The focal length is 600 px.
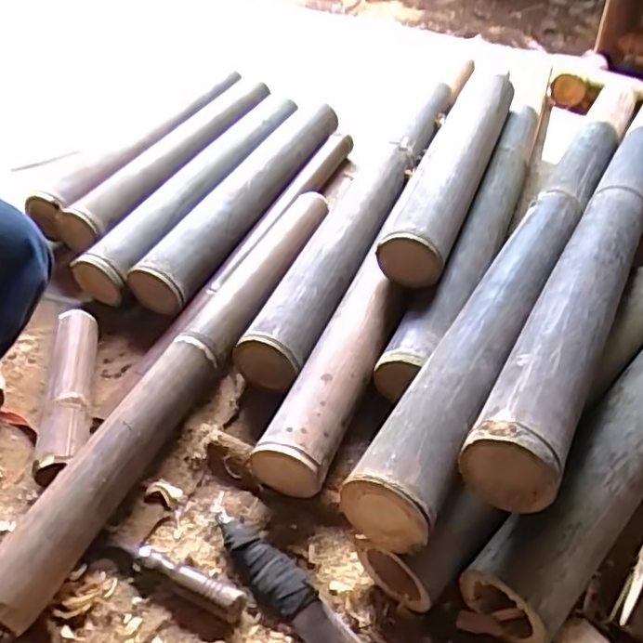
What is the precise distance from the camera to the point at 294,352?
650 millimetres

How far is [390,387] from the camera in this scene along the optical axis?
2.118 ft

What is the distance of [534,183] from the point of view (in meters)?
0.992

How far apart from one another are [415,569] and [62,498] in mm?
308

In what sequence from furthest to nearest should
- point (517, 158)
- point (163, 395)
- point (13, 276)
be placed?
point (517, 158) → point (163, 395) → point (13, 276)

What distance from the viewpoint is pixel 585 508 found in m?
0.494

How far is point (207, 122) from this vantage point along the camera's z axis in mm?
1100

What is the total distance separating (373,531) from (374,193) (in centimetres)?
50.1

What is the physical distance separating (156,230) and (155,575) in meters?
0.514

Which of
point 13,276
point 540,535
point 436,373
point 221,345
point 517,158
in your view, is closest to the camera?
point 13,276

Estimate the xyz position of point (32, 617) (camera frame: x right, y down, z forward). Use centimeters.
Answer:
(-23.4, 24.0, 48.8)

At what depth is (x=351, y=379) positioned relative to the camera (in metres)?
0.619

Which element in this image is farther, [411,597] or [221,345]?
[221,345]

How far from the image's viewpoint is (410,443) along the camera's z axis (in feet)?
1.537

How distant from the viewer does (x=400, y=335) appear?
661 mm

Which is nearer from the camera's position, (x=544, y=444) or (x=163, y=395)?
(x=544, y=444)

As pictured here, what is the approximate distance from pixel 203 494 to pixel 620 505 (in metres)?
0.383

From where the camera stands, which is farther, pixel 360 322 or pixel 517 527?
pixel 360 322

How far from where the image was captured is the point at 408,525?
44.9 cm

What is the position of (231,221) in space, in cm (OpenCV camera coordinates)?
(-12.6, -14.1, 84.8)

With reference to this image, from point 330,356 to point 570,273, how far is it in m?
0.261

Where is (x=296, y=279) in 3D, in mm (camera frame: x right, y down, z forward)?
(-29, -50, 717)

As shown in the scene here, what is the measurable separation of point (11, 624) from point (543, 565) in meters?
0.418
